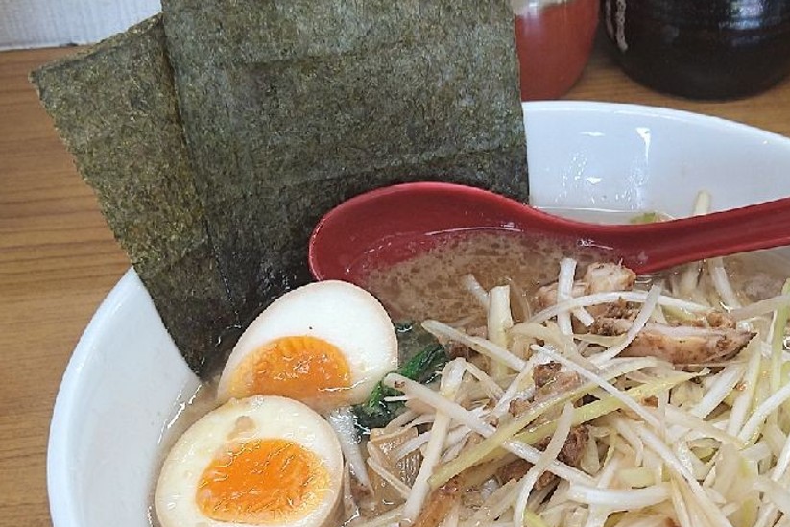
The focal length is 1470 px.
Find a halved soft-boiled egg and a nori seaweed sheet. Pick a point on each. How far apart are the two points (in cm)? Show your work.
Halved soft-boiled egg: at (250, 481), depth ≈ 37.8 cm
Nori seaweed sheet: at (155, 165), depth ≈ 38.9 cm
Difference in the image plane ≈ 8.7 cm
Depth difference = 38.9 - 37.8 = 1.1 cm
Distance = √(difference in the image plane² + depth difference²) = √(8.7² + 1.1²) = 8.8 cm
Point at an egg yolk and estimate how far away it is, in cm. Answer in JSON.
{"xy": [261, 483], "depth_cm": 37.7}
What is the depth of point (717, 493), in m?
0.359
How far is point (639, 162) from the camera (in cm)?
45.8
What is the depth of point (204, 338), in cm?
41.3
